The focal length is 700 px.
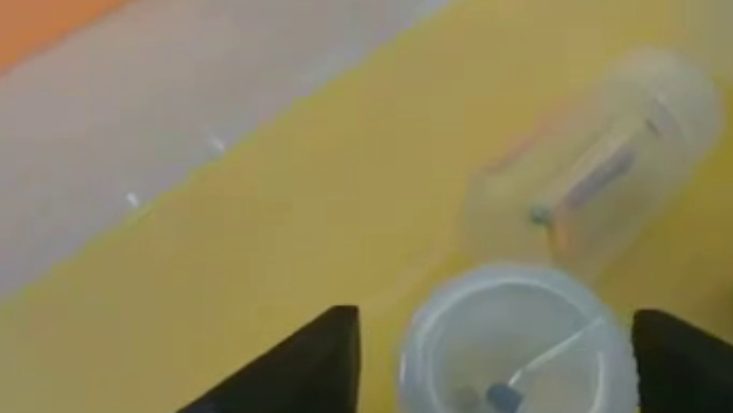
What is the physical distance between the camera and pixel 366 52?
0.733ft

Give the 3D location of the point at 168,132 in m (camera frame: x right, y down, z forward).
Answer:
(-0.058, -0.022, 0.215)

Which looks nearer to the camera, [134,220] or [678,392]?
[678,392]

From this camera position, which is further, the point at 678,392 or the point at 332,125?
the point at 332,125

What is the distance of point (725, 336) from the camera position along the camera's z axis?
0.518ft

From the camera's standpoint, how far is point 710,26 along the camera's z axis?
0.21 m

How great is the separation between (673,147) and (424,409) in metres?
0.11

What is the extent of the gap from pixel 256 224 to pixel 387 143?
43 millimetres

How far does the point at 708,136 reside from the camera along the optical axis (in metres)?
0.18

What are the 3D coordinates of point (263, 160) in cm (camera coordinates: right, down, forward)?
(-2.8, -1.3, 19.9)

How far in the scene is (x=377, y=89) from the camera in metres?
0.21

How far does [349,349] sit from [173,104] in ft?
0.47

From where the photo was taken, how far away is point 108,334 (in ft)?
0.59

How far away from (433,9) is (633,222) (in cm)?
10.1

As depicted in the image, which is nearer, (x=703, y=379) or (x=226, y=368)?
(x=703, y=379)

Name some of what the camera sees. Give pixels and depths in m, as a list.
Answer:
- small pale medicine bottle (510,401): 0.105 m

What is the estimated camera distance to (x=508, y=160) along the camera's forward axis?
0.18 meters

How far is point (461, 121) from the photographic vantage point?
19.8 centimetres
